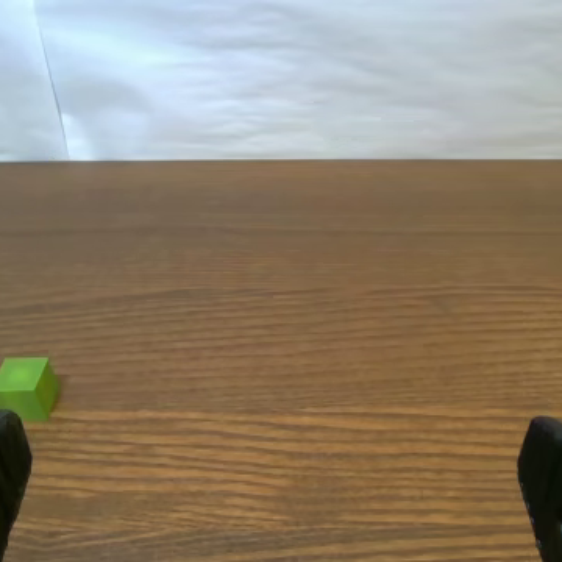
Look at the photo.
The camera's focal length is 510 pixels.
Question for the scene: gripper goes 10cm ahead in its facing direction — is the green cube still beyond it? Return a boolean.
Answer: true
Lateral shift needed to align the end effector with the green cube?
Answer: Just about 14.2cm left.
